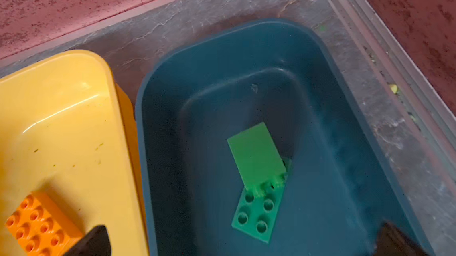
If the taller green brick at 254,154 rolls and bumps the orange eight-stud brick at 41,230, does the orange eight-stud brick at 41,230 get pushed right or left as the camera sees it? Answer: left
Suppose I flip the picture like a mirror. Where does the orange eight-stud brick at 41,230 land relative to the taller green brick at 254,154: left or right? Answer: right
